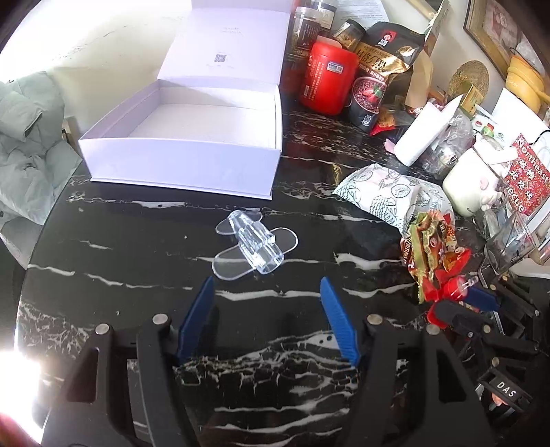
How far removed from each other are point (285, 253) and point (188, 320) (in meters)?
0.119

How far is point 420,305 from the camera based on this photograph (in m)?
0.166

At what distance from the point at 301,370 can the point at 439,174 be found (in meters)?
0.443

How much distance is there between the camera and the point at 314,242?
19.5 cm

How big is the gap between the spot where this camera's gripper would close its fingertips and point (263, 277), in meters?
0.036

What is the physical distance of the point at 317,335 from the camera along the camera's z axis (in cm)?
14.2

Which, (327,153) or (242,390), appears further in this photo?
(327,153)

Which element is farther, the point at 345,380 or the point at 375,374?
the point at 345,380

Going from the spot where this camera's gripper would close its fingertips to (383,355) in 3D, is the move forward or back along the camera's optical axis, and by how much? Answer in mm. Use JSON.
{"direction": "back", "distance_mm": 78}

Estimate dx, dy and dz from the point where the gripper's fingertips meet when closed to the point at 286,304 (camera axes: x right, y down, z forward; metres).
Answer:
(0.014, 0.030, 0.024)

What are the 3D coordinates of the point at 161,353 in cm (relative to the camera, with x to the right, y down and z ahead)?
(-3.6, 4.5, 5.3)

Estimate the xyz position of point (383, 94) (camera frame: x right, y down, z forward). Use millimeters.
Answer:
(232, -256, 325)

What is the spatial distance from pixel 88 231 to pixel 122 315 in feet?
0.319

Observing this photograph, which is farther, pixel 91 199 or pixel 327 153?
pixel 327 153

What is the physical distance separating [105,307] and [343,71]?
49.4 cm

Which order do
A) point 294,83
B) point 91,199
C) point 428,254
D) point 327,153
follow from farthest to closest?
point 294,83
point 327,153
point 91,199
point 428,254

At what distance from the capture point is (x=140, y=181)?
0.651ft

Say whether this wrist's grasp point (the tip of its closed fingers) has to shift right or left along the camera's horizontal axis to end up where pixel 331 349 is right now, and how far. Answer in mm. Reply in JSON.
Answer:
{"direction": "right", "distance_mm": 48}

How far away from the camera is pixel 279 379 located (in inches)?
4.61

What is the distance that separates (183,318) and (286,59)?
475mm

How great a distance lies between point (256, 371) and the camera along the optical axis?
0.119 metres

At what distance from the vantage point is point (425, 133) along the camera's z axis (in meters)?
0.278

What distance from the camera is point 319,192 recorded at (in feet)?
0.786

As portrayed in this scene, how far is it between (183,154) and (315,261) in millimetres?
153

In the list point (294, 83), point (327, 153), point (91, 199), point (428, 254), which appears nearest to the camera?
point (428, 254)

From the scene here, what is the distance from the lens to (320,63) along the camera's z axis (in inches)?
12.51

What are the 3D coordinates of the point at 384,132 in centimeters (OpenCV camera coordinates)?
(24.3, -18.5, 36.7)
